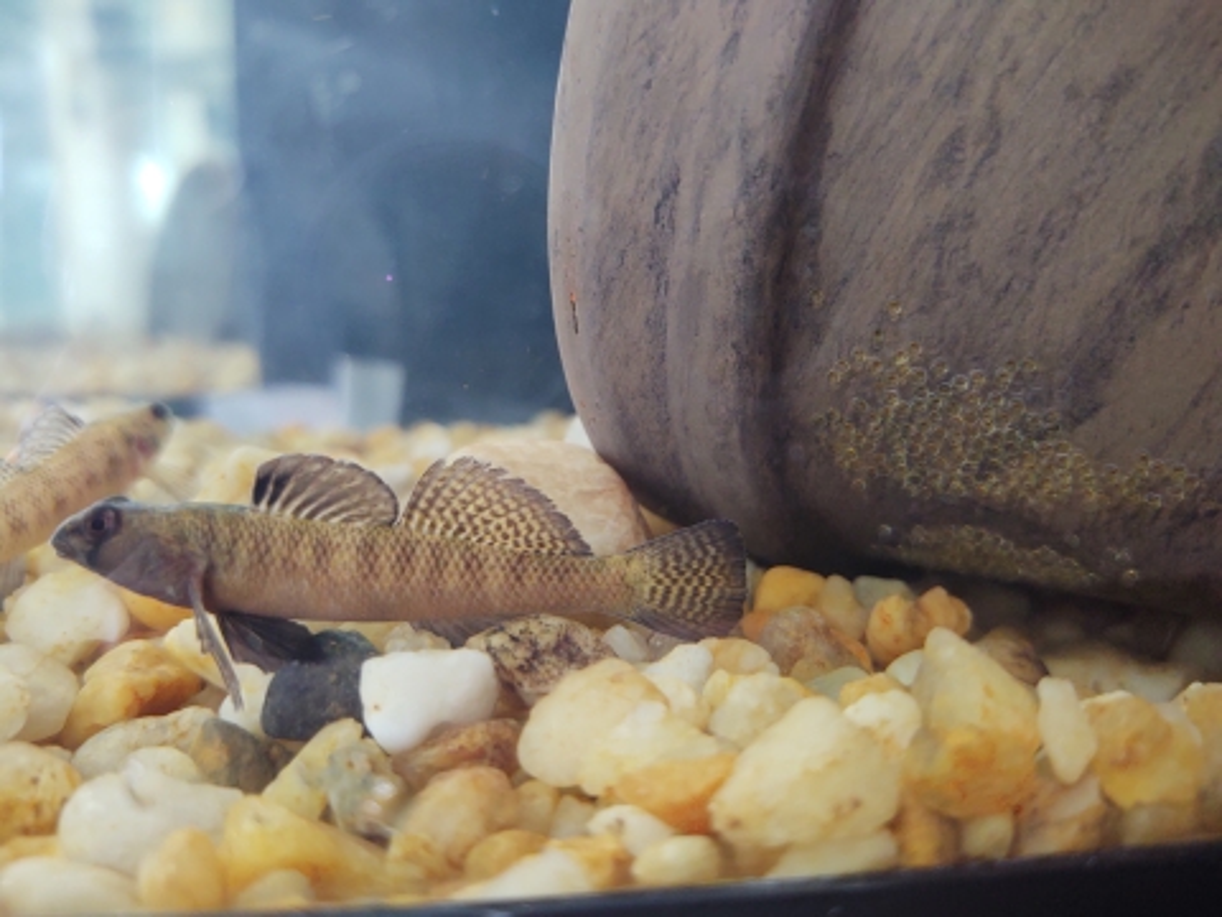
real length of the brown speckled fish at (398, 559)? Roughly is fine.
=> 0.07 meters
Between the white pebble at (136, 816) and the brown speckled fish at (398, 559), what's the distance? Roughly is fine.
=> 0.04 meters
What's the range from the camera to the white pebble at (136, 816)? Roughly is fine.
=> 0.09 meters
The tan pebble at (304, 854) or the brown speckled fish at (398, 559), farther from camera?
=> The brown speckled fish
